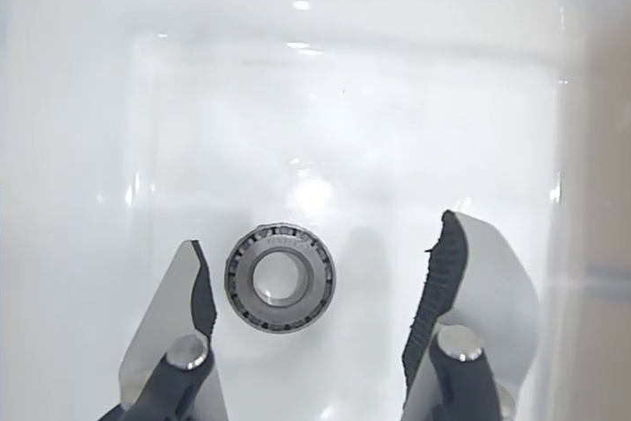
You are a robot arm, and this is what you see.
Q: need width of the bearing
[metres]
A: 0.037 metres
